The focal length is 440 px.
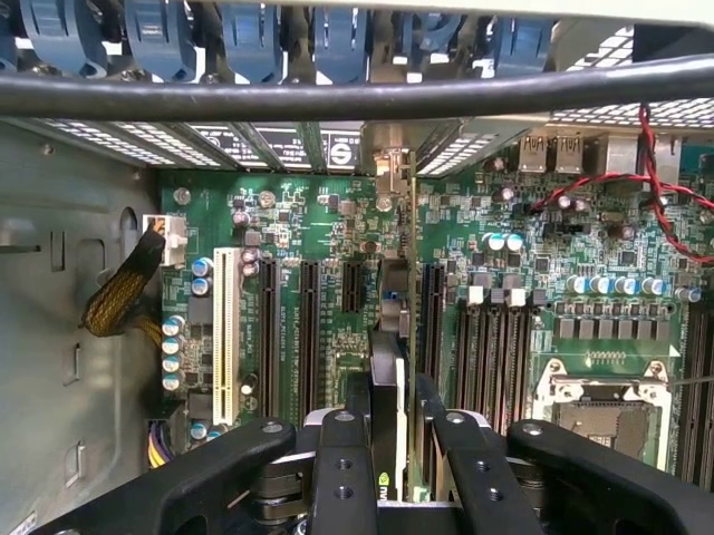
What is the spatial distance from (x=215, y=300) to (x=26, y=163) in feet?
0.318

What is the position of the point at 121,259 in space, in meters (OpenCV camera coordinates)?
(-0.107, -0.006, 0.198)

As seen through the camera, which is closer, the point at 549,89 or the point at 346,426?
the point at 549,89

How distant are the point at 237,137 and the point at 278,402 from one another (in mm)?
135

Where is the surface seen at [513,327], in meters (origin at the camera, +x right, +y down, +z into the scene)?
(0.081, 0.028, 0.227)

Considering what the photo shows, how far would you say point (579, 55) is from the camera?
11.1cm

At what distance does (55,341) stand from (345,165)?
0.463 ft

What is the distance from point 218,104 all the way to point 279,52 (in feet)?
0.105

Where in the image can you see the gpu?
(387, 357)

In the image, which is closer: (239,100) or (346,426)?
(239,100)

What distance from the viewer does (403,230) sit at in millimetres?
225

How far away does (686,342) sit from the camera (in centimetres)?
23.4

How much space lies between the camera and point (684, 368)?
9.24 inches

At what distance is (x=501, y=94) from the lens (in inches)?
3.13

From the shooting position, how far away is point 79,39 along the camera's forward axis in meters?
0.093

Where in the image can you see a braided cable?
(124,294)

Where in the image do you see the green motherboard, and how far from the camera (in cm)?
(536, 256), 22.7 cm

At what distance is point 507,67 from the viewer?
0.328ft

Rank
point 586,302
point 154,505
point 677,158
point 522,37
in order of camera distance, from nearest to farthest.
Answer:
1. point 154,505
2. point 522,37
3. point 677,158
4. point 586,302

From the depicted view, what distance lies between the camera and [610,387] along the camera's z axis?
0.765ft
